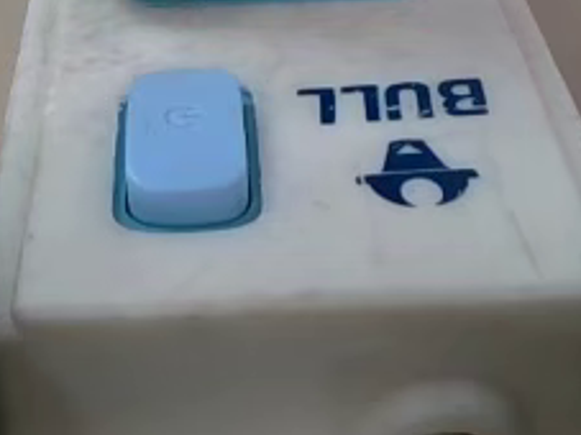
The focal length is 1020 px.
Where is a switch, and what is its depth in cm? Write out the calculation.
Position in the image: (185, 154)
Endpoints: (124, 149), (246, 149)
Size in pixels = 246 - 124 = 122 px
Actual size ≈ 1.1 cm
Depth = focal length × actual size / size in pixels = 1020 × 1.1 / 122 = 9.2 cm
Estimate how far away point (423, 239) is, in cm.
8.3
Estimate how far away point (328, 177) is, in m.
0.090
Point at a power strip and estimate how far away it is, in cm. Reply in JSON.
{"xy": [385, 254], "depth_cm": 8.3}
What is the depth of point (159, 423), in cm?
8.6
